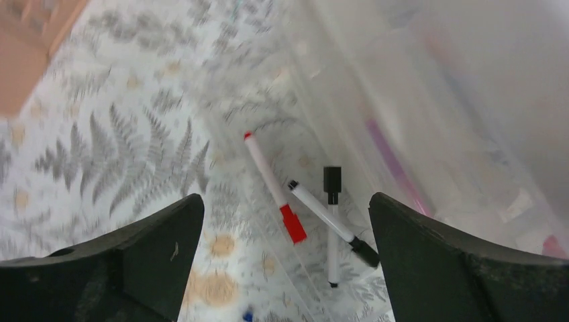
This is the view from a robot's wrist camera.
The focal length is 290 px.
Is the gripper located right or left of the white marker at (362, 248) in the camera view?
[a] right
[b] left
b
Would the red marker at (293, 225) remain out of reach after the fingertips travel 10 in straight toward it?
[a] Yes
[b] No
b
